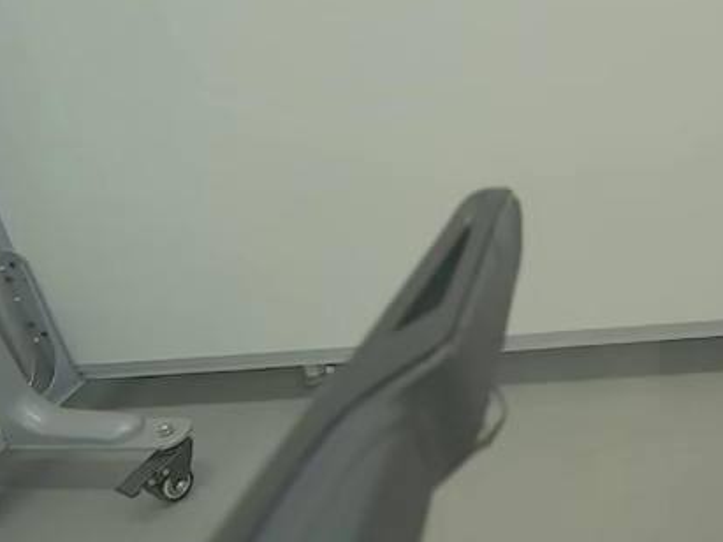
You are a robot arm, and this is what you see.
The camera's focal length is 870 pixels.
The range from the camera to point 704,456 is 32 inches.
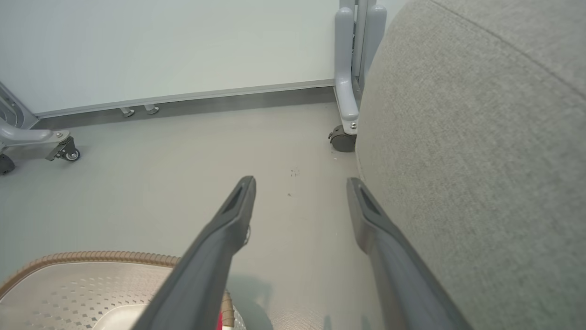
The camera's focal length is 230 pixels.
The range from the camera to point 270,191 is 19 inches.
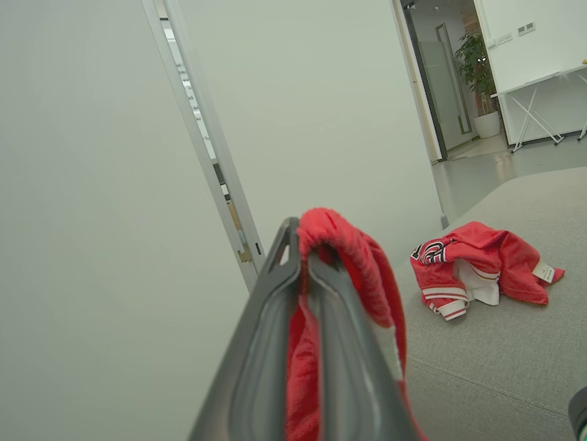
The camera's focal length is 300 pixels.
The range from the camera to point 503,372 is 15 inches.
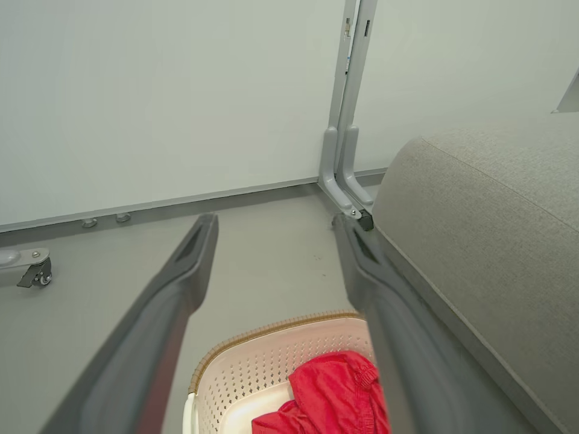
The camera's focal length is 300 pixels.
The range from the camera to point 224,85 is 25 inches.
